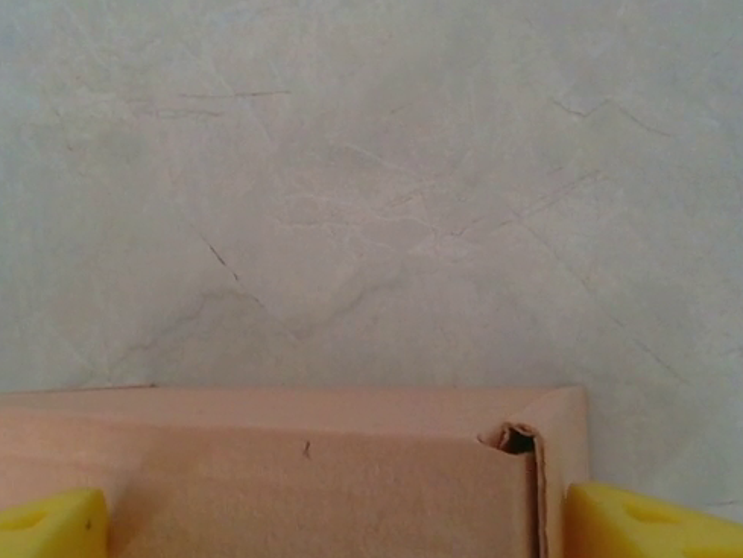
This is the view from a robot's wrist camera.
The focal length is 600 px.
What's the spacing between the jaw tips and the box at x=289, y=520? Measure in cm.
1.5

